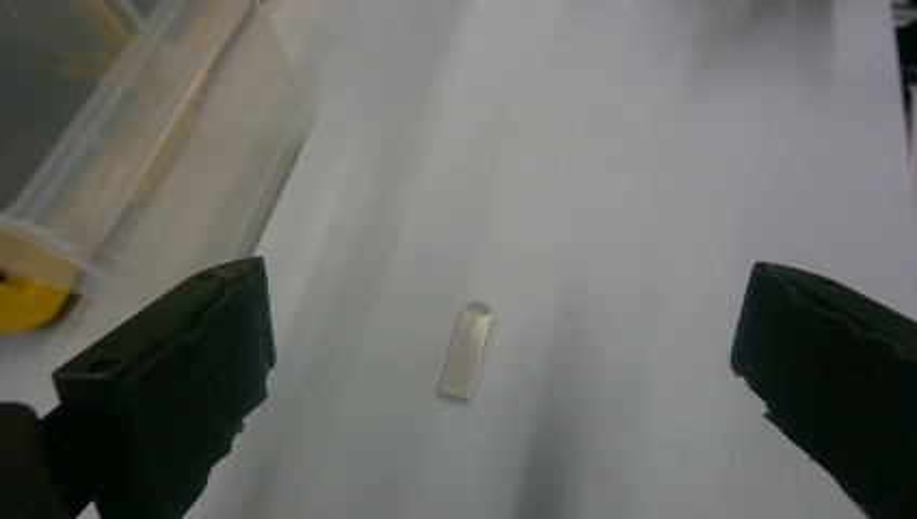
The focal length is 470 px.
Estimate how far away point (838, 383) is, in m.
0.069
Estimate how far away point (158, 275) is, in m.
0.214
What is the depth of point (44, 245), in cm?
11.1
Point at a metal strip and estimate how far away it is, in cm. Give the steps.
Pixel: (468, 351)
Edges: (454, 397), (478, 300)
Size in pixels = sqrt((478 - 454)**2 + (397 - 300)**2) = 100 px
Physical size ~ 3.9 cm
Depth = focal length * physical size / size in pixels = 470 * 3.9 / 100 = 18.3 cm
